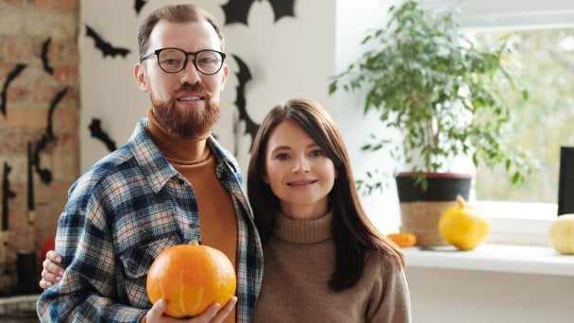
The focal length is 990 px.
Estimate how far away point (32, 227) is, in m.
3.33
